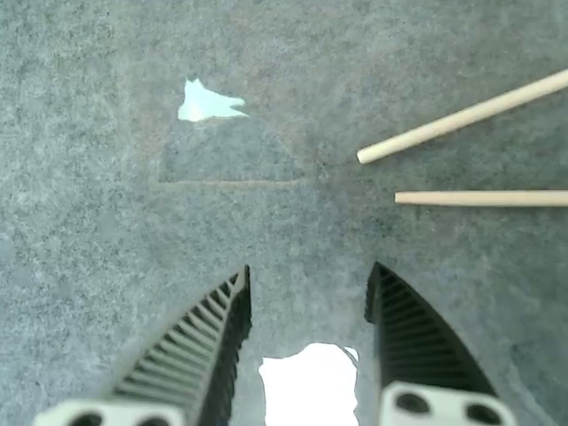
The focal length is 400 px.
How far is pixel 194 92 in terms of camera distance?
0.648ft

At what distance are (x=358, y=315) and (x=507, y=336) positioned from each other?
2.29 inches

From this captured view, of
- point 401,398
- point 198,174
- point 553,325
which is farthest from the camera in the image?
point 198,174

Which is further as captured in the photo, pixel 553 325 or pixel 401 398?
pixel 553 325

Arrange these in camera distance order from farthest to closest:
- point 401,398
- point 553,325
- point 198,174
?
point 198,174, point 553,325, point 401,398

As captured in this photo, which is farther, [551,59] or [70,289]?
[70,289]

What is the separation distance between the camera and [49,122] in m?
0.22

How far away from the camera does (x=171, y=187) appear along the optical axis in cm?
19.9

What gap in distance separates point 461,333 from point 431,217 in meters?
0.05

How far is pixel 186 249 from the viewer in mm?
196

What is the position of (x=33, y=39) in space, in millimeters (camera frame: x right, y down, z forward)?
(-139, -98, 224)

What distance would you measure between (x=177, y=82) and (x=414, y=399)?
0.18m

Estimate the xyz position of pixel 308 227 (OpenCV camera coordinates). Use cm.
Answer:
(1.2, 0.6, 18.1)

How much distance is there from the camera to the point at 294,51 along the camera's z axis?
0.18 metres

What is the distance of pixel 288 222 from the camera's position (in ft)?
0.60

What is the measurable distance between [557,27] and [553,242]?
0.09 meters

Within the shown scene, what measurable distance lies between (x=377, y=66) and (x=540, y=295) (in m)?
0.12

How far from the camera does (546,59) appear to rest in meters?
0.16

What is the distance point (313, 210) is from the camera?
0.592ft

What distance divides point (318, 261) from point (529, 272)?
0.08m

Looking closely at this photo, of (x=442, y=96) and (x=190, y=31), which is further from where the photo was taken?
(x=190, y=31)

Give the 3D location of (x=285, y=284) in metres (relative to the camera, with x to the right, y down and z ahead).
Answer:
(0.001, 0.032, 0.183)

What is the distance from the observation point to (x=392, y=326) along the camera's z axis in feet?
0.33
